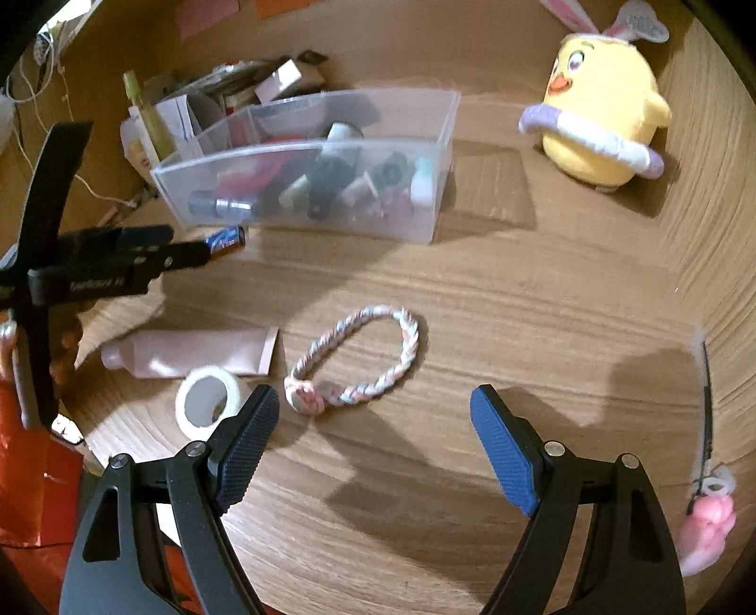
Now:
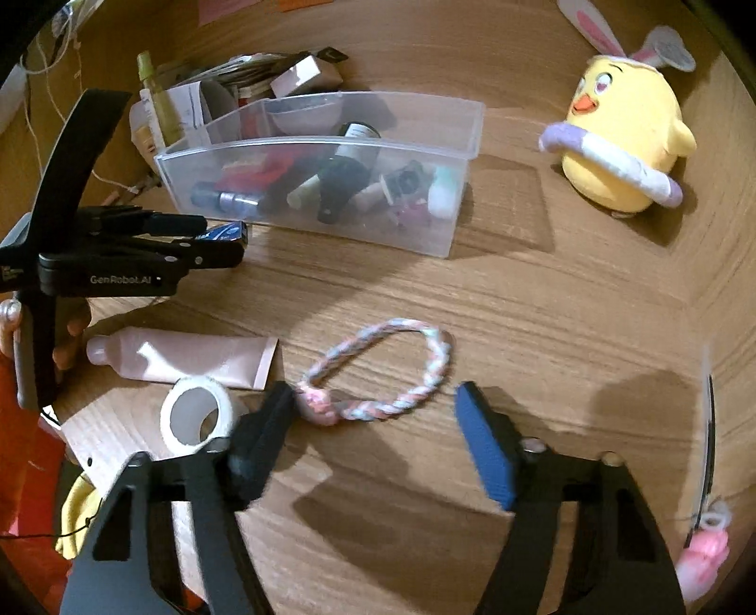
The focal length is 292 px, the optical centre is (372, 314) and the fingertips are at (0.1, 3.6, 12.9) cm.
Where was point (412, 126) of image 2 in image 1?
[393, 121]
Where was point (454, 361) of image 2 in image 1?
[440, 337]
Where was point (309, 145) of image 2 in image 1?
[294, 149]
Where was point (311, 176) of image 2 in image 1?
[299, 177]
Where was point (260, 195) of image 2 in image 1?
[253, 198]
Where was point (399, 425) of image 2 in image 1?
[390, 397]
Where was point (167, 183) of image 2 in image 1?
[165, 194]
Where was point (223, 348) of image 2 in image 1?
[229, 342]
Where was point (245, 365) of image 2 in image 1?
[250, 354]
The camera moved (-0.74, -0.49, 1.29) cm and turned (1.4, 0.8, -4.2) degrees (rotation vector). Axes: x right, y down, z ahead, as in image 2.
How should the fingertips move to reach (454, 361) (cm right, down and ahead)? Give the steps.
Same point in image 1: (440, 337)
Lens distortion: too large to triangulate
Depth: about 13.4 cm
Right of the camera: about 3.9 cm
Down from the camera: about 2.3 cm
Offset = (right, down, depth) - fingertips = (3.9, 2.3, 13.4) - (0.1, 3.6, 12.9) = (3.8, -1.3, 0.5) cm
Would the fingertips close on that exact spot? maybe
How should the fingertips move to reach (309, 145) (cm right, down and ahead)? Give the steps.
Same point in image 1: (294, 149)
Lens distortion: too large to triangulate
Depth: about 14.0 cm
Right of the camera: about -3.5 cm
Down from the camera: about -9.3 cm
Offset = (right, down, depth) - fingertips = (-3.5, -9.3, 14.0) - (0.1, 3.6, 12.9) = (-3.6, -12.9, 1.1) cm
Would the fingertips close on that exact spot? no
